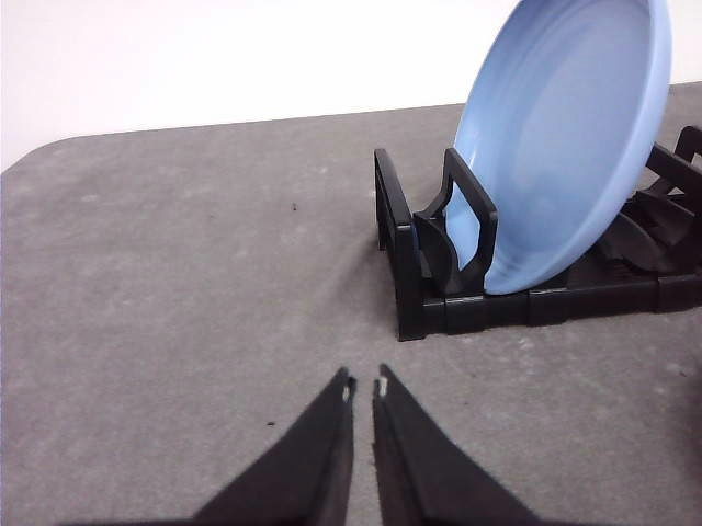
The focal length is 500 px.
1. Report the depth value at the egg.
I can't see the egg here.
2. Find the black slotted rack and give the pixel.
(x=439, y=275)
3. How far from point (x=536, y=61) is point (x=224, y=397)?
About 292 mm, straight-line.
4. Can the camera see the glossy blue plate right now?
Yes
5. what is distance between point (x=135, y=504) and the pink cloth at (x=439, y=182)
I'd need a view that shows the pink cloth, and this one doesn't.
6. Farther one, point (x=659, y=24) or point (x=246, y=24)?
Point (x=246, y=24) is the farther one.
